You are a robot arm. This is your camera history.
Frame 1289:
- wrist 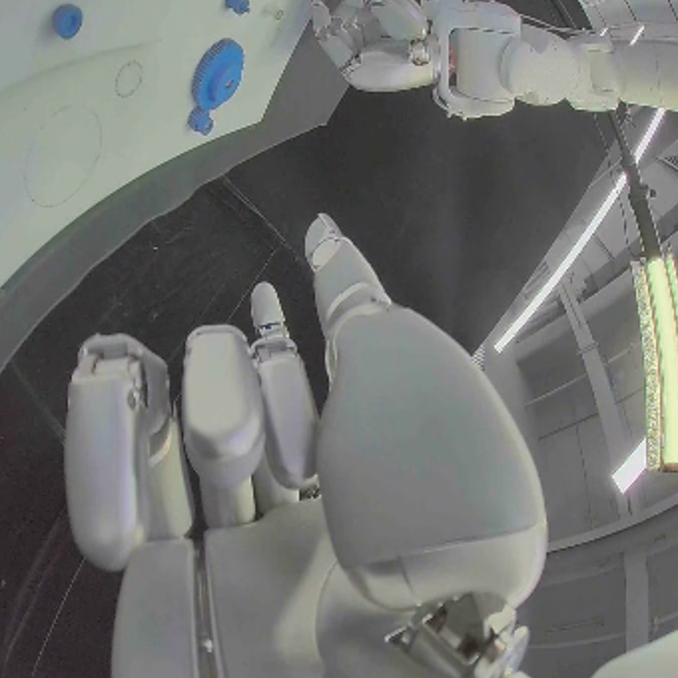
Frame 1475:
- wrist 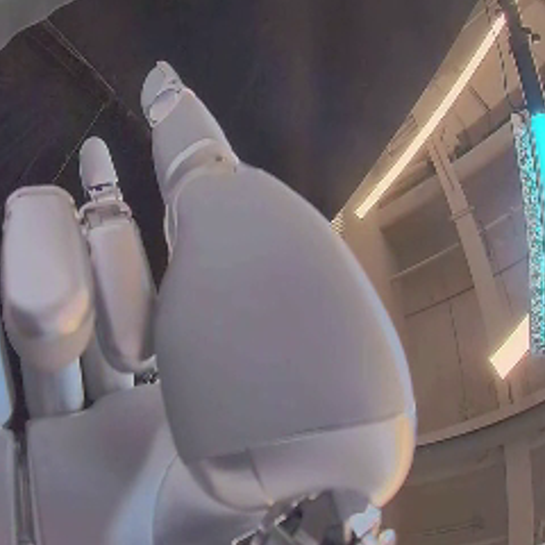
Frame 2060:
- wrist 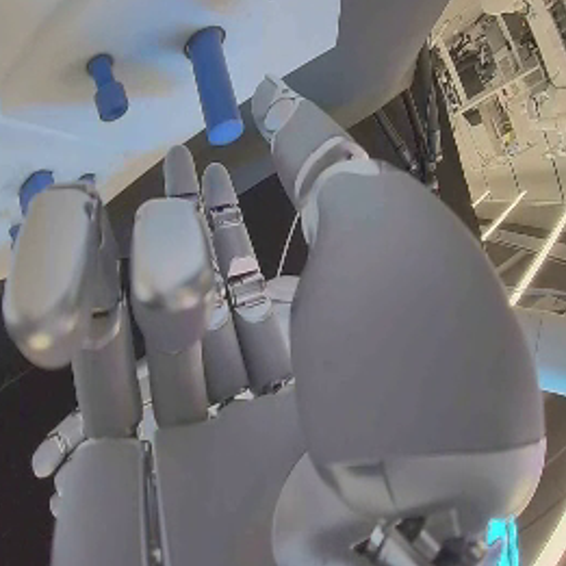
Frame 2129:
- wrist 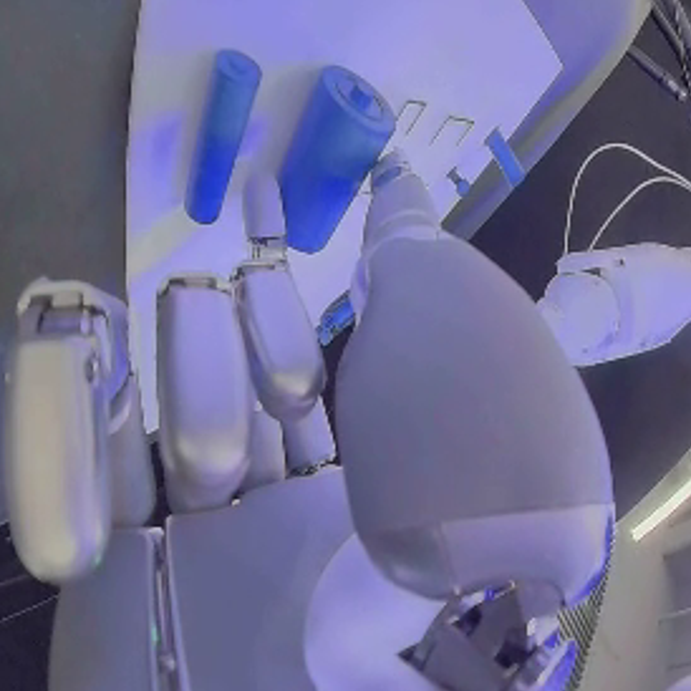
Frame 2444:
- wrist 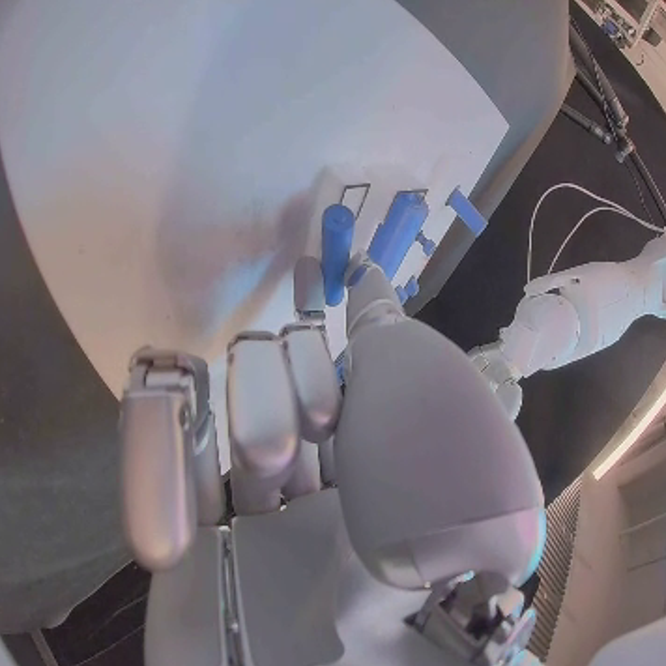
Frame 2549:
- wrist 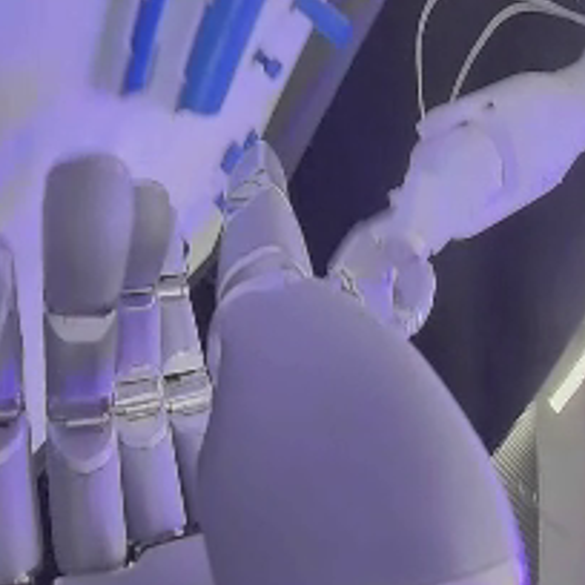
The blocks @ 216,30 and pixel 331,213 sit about 76.8 cm from each other.
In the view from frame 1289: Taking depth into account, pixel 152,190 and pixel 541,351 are 332.6 cm apart.
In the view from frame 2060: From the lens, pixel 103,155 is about 16.1 cm away.
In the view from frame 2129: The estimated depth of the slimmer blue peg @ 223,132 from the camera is 8.5 cm.
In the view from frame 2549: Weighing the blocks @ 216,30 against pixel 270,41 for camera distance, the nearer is the blocks @ 216,30.
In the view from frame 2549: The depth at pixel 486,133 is 35.7 cm.
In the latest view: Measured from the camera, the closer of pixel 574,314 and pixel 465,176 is pixel 465,176.
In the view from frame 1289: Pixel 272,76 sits 29.2 cm from the camera.
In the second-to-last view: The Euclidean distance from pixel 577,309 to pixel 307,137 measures 37.3 cm.
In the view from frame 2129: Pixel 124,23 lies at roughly 5.7 cm from the camera.
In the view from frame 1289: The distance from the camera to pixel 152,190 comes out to 23.6 cm.
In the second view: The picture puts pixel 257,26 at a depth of 77.9 cm.
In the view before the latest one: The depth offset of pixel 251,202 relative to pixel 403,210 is -3.6 cm.
